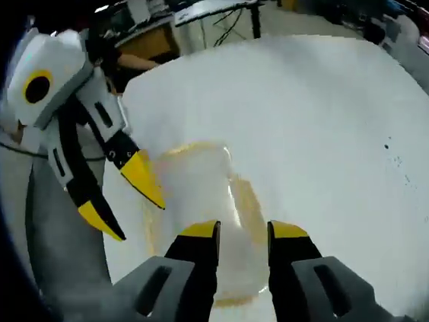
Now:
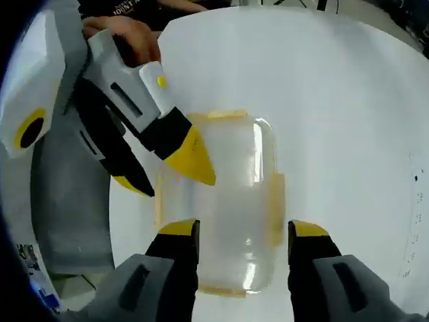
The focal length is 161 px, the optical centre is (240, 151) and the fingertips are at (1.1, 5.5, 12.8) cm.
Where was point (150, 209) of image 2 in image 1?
[144, 249]
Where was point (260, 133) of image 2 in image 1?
[222, 159]
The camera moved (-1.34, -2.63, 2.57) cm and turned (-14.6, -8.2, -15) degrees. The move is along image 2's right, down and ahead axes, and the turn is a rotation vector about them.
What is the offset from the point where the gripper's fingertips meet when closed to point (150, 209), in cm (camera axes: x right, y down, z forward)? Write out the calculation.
Match in image 1: (144, 249)
Lens distortion: too large to triangulate
Estimated depth: about 19.9 cm
Right of the camera: about -13.1 cm
Down from the camera: about 8.5 cm
Offset = (right, down, depth) - fingertips = (-13.1, 8.5, 19.9) - (1.1, 5.5, 12.8) = (-14.2, 3.0, 7.1) cm
Would closing now pinch that exact spot? no
